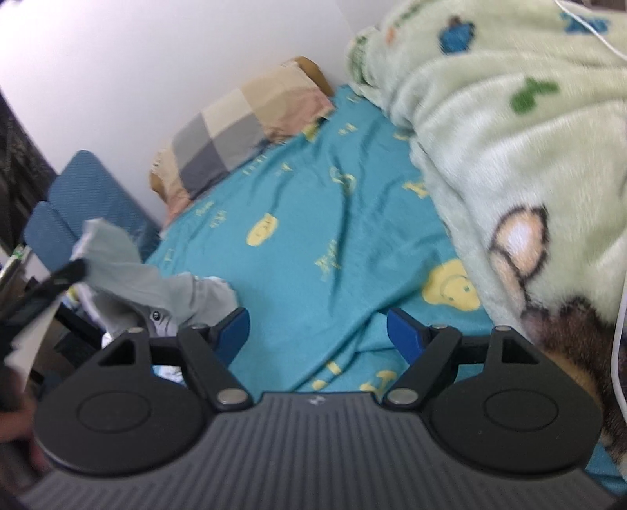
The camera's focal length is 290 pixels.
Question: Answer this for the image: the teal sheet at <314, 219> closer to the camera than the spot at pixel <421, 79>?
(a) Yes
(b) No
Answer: (b) No

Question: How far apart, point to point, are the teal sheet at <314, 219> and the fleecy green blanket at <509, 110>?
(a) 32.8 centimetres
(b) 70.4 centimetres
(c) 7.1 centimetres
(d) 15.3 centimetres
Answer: (a) 32.8 centimetres

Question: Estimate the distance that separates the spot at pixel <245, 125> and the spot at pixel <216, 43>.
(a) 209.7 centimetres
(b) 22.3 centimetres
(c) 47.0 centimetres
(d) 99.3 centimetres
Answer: (c) 47.0 centimetres

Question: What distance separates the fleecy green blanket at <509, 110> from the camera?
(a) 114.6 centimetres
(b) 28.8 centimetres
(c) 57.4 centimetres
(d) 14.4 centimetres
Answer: (d) 14.4 centimetres

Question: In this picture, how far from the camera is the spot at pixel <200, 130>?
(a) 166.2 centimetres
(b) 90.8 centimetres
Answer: (b) 90.8 centimetres

